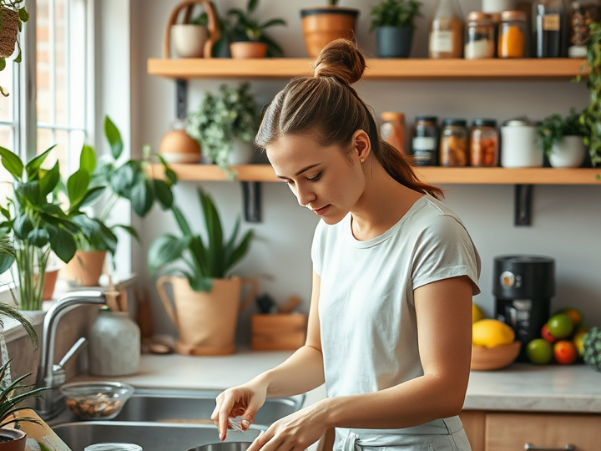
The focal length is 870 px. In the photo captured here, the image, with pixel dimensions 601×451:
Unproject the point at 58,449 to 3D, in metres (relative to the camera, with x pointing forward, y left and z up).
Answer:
(1.62, 0.45, -0.42)

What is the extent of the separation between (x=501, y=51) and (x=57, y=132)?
56.7 inches

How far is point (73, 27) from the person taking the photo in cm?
288

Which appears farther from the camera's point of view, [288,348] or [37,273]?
[288,348]

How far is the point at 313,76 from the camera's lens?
163 centimetres

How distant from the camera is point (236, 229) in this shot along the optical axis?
3.02m

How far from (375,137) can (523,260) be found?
1383 mm

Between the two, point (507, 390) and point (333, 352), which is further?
point (507, 390)

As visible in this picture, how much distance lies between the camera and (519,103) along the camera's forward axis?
119 inches

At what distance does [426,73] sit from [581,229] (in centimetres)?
79

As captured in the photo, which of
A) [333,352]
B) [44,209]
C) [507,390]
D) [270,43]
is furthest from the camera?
[270,43]

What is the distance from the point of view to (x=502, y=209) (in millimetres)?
3059

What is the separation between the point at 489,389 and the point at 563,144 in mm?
855

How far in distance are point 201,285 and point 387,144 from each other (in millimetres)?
1339

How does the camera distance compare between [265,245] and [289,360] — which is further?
[265,245]

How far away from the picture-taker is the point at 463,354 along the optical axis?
144cm

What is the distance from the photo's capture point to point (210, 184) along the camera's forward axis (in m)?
3.17

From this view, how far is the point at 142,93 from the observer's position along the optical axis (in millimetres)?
3137

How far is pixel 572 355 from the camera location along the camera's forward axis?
110 inches

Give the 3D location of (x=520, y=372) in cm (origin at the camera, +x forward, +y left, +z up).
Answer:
(271, -69, -46)

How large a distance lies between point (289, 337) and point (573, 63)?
4.22ft

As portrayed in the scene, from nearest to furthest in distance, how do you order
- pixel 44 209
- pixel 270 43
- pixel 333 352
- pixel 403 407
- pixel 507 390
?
pixel 403 407, pixel 333 352, pixel 44 209, pixel 507 390, pixel 270 43

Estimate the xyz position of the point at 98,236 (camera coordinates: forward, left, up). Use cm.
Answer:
(223, 52, -3)
